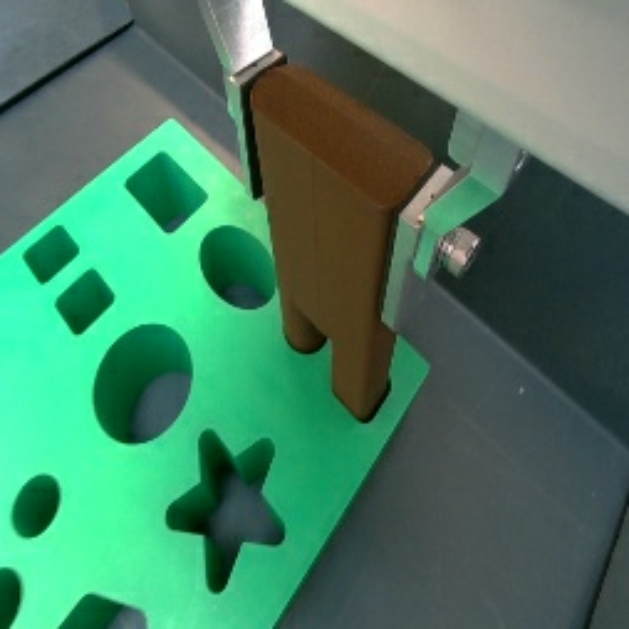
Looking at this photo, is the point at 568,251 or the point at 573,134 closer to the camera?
the point at 573,134

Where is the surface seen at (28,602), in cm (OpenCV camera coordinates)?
(-12.5, 9.5, 16.6)

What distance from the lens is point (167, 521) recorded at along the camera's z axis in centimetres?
18.2

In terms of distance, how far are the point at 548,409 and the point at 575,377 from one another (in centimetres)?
2.3

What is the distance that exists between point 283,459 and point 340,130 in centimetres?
12.5

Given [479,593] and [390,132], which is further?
[479,593]

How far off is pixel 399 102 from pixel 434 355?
5.14 inches

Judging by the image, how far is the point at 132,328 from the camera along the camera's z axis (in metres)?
0.219

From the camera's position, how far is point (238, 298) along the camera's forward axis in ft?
0.934

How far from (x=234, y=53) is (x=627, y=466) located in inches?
11.44

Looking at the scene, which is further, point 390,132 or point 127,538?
point 127,538

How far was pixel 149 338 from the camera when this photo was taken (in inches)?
9.03

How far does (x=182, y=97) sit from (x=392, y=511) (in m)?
0.337

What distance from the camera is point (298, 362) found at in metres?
0.214

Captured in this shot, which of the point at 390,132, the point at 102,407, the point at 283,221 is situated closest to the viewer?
the point at 390,132

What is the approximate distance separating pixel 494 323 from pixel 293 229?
192mm

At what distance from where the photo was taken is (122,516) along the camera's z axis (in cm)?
18.1

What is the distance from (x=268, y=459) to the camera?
0.218 m

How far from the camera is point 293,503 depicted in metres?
0.186

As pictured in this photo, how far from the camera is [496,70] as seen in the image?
66 millimetres

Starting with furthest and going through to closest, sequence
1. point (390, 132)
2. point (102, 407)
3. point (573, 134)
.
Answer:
point (102, 407) → point (390, 132) → point (573, 134)

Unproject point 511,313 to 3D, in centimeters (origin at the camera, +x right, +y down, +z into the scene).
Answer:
(13.5, -0.1, 26.7)

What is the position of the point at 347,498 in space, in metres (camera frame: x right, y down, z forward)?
(0.016, 0.067, 0.188)
